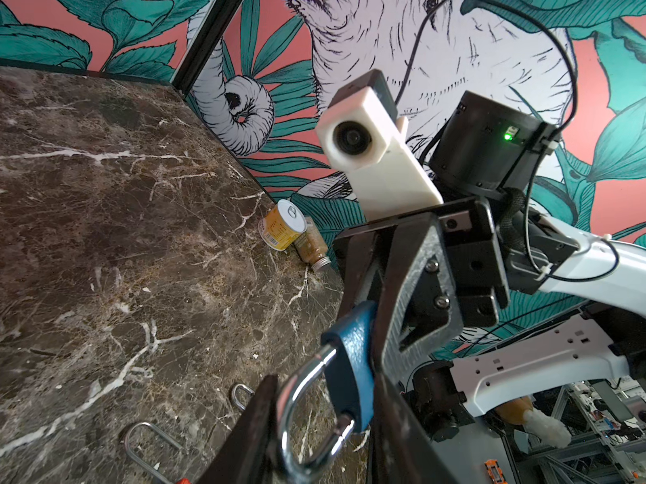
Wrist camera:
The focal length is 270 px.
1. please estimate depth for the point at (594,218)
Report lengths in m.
0.571
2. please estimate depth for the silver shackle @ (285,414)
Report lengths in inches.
3.1
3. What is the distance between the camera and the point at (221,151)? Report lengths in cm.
59.7
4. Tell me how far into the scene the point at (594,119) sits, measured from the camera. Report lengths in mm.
503
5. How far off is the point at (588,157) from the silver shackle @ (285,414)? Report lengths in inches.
28.7
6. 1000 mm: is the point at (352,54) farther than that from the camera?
nope
